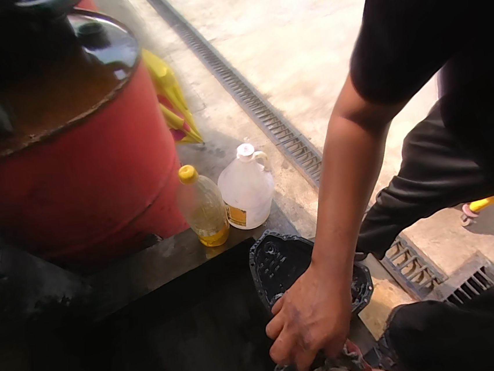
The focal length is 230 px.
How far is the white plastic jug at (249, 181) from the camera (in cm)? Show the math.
Edge pixels: (239, 145), (258, 226)
True size ≈ 21.7 cm
Size in the image = √((258 − 239)² + (226 − 145)²) = 83 px
Depth = focal length × true size / size in the image = 230 × 21.7 / 83 = 60.1 cm
